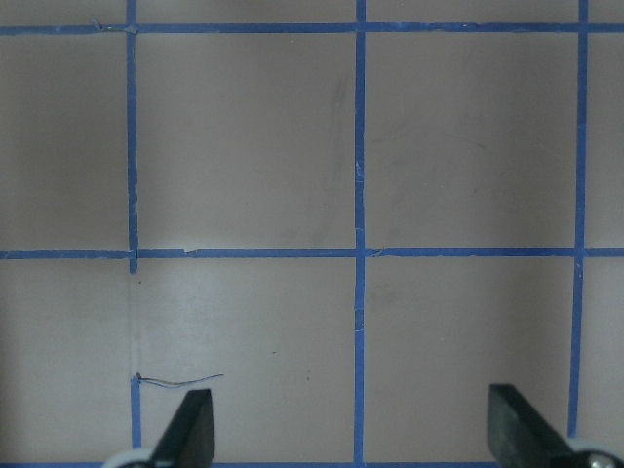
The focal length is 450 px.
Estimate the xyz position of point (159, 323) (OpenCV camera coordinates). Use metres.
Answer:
(-0.169, 0.097, 0.496)

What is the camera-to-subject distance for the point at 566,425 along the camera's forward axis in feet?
1.65

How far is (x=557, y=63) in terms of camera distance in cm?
48.0

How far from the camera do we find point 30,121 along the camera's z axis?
48.3 cm

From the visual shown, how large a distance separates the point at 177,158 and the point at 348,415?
0.34 metres

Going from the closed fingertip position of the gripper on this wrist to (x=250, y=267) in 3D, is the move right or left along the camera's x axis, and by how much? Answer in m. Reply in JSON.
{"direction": "left", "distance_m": 0.081}

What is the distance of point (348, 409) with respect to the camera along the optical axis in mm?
501

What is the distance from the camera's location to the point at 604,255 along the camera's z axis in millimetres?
491

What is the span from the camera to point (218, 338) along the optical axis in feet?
1.63

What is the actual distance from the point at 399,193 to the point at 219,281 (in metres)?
0.22

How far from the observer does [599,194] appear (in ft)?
1.60

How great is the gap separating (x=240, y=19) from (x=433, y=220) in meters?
0.30

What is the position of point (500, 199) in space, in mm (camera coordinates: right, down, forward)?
(201, -37, 488)

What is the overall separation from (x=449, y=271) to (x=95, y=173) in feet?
1.30

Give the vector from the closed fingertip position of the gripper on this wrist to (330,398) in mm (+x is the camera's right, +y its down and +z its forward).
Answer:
(6, 124, 340)

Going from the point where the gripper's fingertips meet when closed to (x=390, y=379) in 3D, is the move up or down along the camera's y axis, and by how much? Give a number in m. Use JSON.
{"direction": "down", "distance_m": 0.103}

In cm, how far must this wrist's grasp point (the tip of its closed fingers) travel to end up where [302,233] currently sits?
33.6

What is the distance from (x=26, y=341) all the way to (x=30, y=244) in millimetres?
108

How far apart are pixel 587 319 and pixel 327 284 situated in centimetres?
28.8

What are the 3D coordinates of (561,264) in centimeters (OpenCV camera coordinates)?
(26.8, 3.3, 49.2)

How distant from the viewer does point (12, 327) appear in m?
0.50

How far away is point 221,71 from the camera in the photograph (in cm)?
48.1
